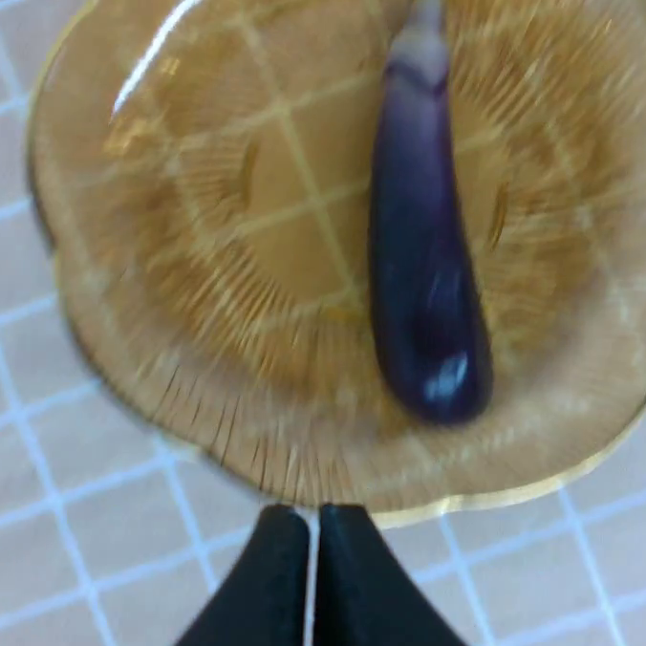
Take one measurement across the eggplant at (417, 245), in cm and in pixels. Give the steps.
Real size ≈ 14.2 cm
Opposite edges: (390, 49), (443, 426)
Size in pixels = √((443 - 390)² + (426 - 49)²) = 381 px
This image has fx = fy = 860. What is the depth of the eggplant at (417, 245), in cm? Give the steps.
Depth = focal length × real size / size in pixels = 860 × 14.2 / 381 = 32.1 cm
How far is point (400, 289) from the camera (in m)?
0.304
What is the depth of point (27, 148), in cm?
31.6
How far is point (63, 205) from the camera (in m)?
0.329
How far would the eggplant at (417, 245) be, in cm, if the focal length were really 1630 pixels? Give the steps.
Depth = focal length × real size / size in pixels = 1630 × 14.2 / 381 = 60.8 cm
